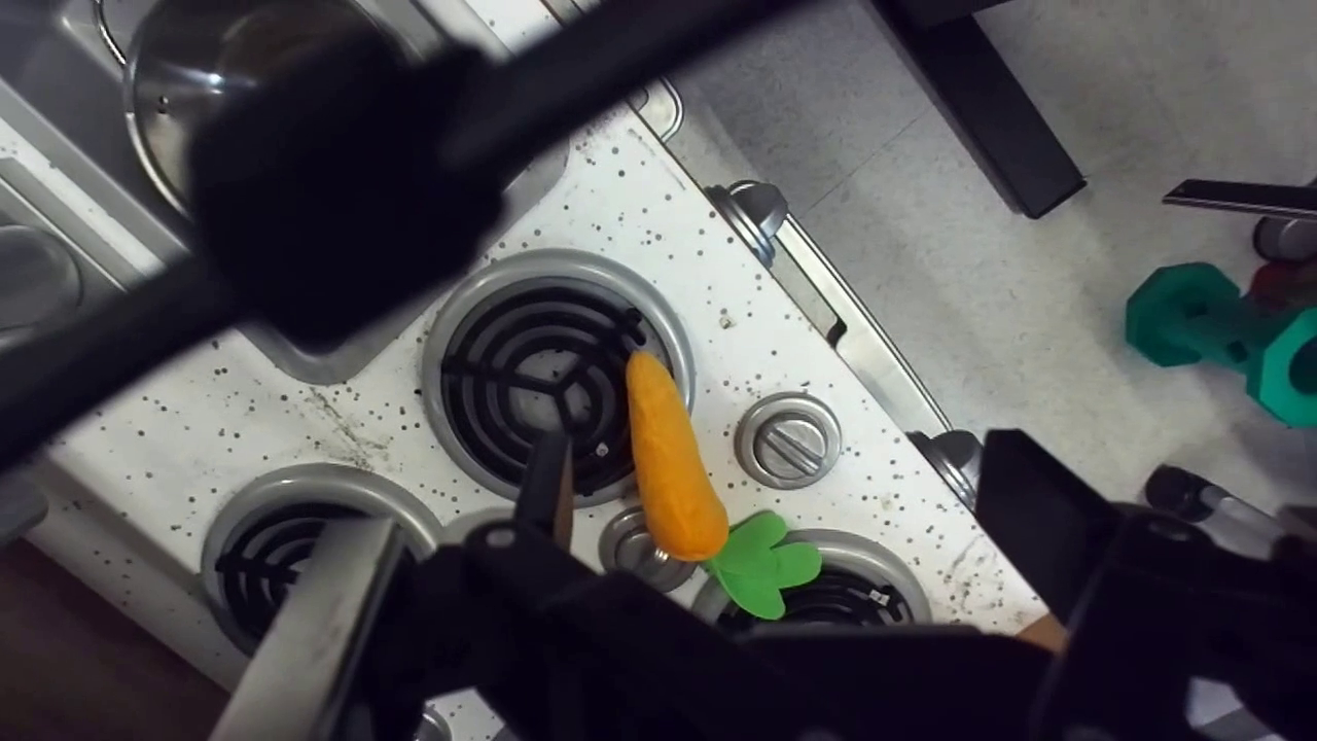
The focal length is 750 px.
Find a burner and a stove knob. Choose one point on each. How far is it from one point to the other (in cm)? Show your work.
Burner: pixel (546, 320), depth ≈ 36.4 cm
Stove knob: pixel (788, 433), depth ≈ 38.2 cm
Difference across the image ≈ 13.2 cm
Depth difference = 38.2 - 36.4 = 1.8 cm
Straight-line distance = √(difference across the image² + depth difference²) = √(13.2² + 1.8²) = 13.3 cm
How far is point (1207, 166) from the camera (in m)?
0.933
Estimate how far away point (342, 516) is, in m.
0.396
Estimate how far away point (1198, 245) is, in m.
0.961
